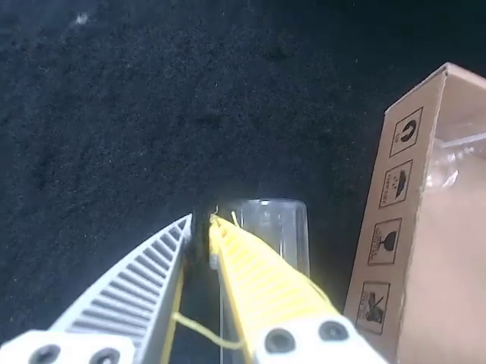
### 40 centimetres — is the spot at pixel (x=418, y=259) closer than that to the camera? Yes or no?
Yes.

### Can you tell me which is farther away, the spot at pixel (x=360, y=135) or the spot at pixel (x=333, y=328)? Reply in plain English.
The farther one is the spot at pixel (x=360, y=135).

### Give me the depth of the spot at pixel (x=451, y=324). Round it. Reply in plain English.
20 centimetres, roughly.

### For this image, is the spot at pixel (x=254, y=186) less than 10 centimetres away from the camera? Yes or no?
No.

